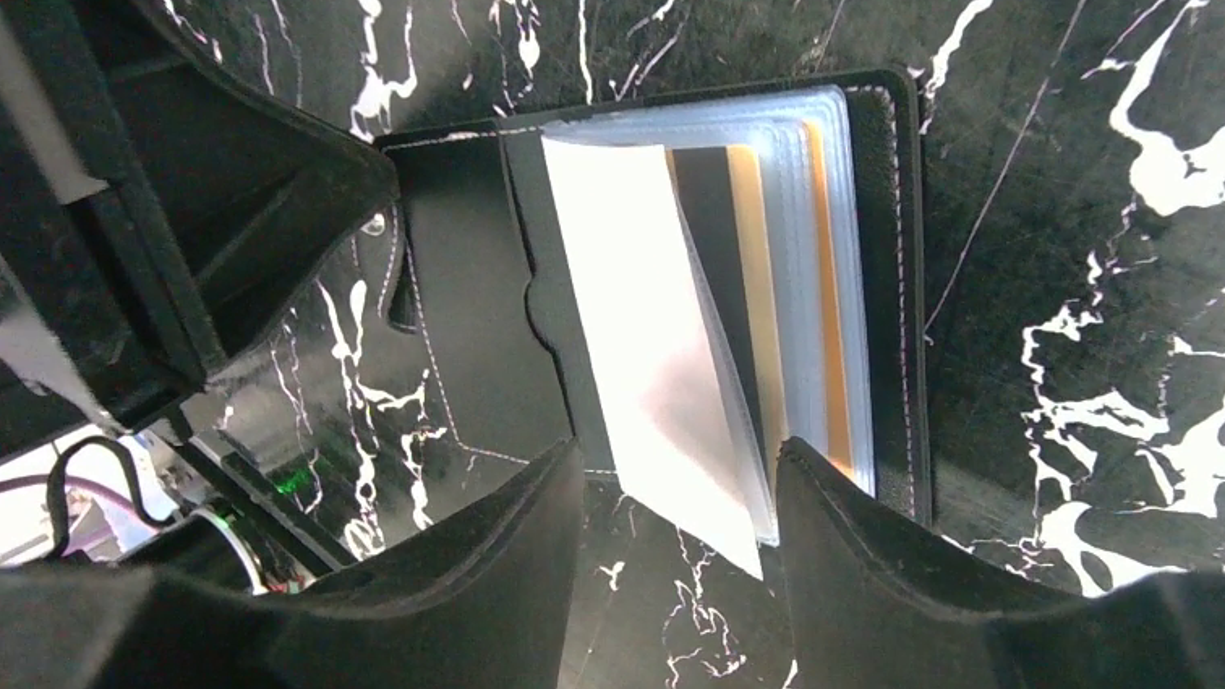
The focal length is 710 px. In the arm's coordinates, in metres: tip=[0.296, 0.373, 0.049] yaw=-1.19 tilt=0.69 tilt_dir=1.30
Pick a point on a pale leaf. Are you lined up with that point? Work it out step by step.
Pale leaf: at (648, 320)
Where the gripper would land if it went straight down: (726, 406)
Error right in the picture: about -0.022 m
Error up in the picture: about 0.016 m
Picture right, in the arm's axes = (cos(yaw), sin(yaw)) = (cos(-1.19), sin(-1.19)) = (0.372, -0.928)
Picture up, in the arm's axes = (-sin(yaw), cos(yaw)) = (0.928, 0.372)
Move = error right * picture right + error up * picture up = -0.022 * (0.372, -0.928) + 0.016 * (0.928, 0.372) = (0.007, 0.026) m
New position = tip + move = (0.296, 0.373) + (0.007, 0.026) = (0.303, 0.399) m
Length of the move = sqrt(0.007^2 + 0.026^2) = 0.027 m
Lined up (within 0.02 m)? 0.027 >= 0.02, so no
